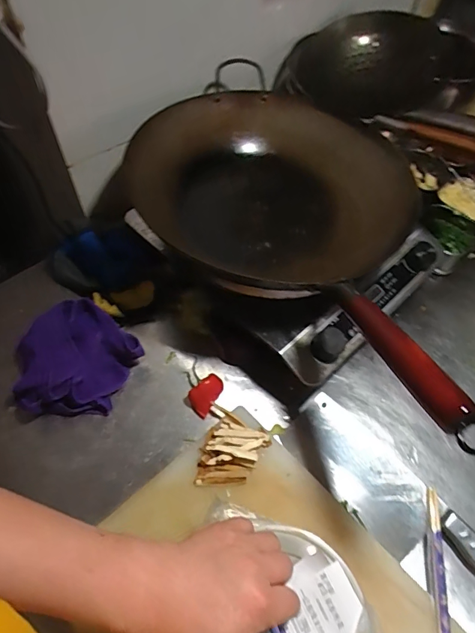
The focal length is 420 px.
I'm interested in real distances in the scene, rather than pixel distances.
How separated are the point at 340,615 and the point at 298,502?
135 millimetres

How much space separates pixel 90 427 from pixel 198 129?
485 millimetres

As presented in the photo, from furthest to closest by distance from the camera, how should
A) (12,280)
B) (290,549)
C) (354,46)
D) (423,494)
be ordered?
(354,46) > (12,280) > (423,494) > (290,549)

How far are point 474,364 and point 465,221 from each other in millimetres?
265

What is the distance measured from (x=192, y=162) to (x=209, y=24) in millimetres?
198

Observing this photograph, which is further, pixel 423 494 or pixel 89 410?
pixel 89 410

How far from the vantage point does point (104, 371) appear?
55.1 centimetres

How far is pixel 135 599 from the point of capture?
0.28 meters

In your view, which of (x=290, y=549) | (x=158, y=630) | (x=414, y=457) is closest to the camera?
(x=158, y=630)

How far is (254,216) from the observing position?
0.66 meters

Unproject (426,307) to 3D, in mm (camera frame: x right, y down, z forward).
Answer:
(304, -15, 674)

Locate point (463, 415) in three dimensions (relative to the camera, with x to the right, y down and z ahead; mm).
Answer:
(168, 73, 310)

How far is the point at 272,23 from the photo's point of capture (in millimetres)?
864

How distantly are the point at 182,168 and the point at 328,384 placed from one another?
0.41m

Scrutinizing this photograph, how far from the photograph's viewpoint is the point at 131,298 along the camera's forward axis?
2.117 ft

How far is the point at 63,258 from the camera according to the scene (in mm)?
657

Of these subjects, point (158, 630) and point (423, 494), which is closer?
point (158, 630)

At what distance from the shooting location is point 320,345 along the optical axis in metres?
0.53

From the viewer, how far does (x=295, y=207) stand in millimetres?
629

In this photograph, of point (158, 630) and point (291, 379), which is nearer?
point (158, 630)

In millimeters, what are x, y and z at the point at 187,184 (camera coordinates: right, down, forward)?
(-82, -216, 685)

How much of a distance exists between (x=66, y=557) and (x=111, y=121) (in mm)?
704

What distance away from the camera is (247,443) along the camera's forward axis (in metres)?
0.50
